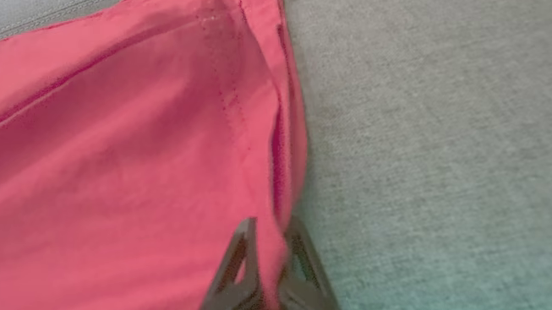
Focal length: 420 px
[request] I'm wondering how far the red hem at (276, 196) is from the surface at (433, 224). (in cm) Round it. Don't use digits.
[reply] four centimetres
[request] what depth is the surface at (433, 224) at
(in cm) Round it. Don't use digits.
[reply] ten centimetres
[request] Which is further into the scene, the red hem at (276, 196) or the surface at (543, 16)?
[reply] the surface at (543, 16)
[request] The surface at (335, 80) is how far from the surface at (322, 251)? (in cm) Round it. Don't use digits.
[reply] seven centimetres
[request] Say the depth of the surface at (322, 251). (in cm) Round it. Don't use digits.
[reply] ten centimetres
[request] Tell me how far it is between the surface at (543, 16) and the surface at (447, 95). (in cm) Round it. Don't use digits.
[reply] five centimetres
